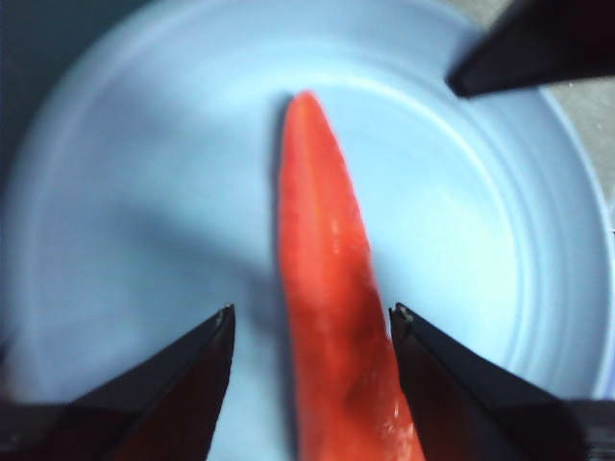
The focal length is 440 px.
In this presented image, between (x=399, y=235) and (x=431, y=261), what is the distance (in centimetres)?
1.9

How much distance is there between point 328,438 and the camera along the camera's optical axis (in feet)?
0.542

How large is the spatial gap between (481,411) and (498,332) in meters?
0.129

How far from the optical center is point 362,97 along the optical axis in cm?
19.4

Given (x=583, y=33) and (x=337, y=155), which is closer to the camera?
(x=583, y=33)

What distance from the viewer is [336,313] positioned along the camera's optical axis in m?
0.171

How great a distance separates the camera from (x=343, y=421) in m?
0.164

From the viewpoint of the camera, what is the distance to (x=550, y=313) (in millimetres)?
199

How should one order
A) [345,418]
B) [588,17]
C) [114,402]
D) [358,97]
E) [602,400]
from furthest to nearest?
1. [358,97]
2. [345,418]
3. [588,17]
4. [114,402]
5. [602,400]

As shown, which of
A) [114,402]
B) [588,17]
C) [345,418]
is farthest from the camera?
[345,418]

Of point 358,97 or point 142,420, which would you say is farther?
point 358,97

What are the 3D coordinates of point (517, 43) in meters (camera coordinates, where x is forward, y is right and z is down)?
(0.133, 0.061, -0.057)

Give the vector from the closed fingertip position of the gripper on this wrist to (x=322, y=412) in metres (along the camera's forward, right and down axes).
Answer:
(0.035, 0.003, 0.043)

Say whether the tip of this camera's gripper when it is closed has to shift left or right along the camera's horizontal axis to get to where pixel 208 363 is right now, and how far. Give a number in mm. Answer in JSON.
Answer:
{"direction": "left", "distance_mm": 25}

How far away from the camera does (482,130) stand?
0.208m

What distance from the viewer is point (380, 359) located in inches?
6.63

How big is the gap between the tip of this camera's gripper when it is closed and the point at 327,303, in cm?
4.0

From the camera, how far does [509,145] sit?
20.9 cm

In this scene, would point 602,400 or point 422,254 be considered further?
point 422,254

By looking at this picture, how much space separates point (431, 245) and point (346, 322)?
57mm

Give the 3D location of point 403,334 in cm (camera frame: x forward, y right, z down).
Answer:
(11.8, 2.4, 2.8)

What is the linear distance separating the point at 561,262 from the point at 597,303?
24 millimetres

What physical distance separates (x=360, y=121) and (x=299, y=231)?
5.8 cm

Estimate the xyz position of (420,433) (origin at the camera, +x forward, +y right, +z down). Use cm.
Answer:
(11.0, 2.7, 5.1)

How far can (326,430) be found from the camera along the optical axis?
16.6 centimetres

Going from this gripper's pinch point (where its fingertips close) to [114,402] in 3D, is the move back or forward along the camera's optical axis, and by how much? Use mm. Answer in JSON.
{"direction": "back", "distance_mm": 54}
